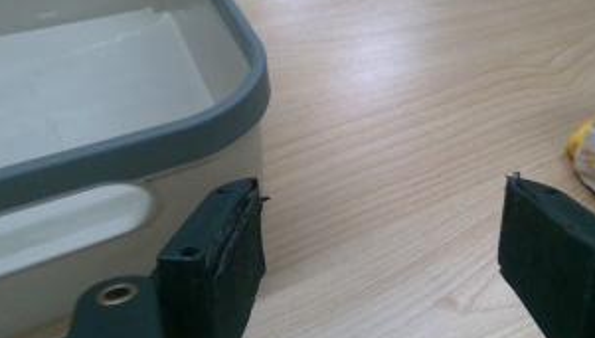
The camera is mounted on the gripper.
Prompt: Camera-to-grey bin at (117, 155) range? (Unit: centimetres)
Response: 13.0 cm

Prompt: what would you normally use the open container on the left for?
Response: it's normally used for storing or holding things.

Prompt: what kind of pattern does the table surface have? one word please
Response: woodgrain

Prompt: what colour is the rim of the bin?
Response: the rim is a dark blue-grey.

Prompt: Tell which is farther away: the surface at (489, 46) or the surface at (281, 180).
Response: The surface at (489, 46)

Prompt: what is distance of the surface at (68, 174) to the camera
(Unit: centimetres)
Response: 12.8 cm

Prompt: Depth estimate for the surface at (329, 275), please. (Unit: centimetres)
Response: 19.8 cm

